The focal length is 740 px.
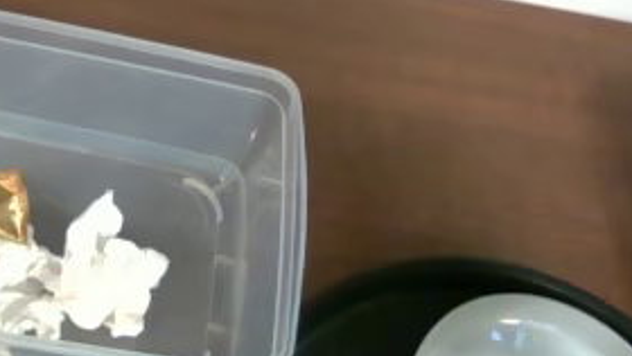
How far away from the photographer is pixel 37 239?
43.0 cm

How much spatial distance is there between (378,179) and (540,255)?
0.128 metres

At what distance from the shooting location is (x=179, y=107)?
0.451m

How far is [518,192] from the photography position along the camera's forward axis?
58.9 cm

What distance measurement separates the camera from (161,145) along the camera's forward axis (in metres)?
0.482

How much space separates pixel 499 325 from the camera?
50.0cm

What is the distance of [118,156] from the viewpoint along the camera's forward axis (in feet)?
1.576

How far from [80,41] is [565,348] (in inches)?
14.42

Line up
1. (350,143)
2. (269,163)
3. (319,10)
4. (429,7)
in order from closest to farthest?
1. (269,163)
2. (350,143)
3. (319,10)
4. (429,7)

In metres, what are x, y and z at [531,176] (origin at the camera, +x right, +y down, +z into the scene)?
(0.160, 0.001, 0.602)

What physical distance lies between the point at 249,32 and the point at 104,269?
26.4 cm

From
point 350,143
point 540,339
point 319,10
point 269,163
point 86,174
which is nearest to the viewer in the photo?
point 269,163

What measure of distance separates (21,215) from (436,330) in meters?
0.262

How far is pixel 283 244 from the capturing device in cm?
37.6

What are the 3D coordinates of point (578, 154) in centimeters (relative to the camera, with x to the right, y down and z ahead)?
(20.3, -1.7, 63.2)

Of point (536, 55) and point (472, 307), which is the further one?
point (536, 55)

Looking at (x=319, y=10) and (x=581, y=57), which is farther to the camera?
(x=581, y=57)

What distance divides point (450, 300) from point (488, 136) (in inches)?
6.33

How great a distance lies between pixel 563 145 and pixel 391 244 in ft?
0.626

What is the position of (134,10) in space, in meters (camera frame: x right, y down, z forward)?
(-0.141, -0.130, 0.564)

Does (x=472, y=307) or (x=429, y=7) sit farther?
(x=429, y=7)

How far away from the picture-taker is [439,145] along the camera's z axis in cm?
58.9

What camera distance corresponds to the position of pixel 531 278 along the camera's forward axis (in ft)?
1.690
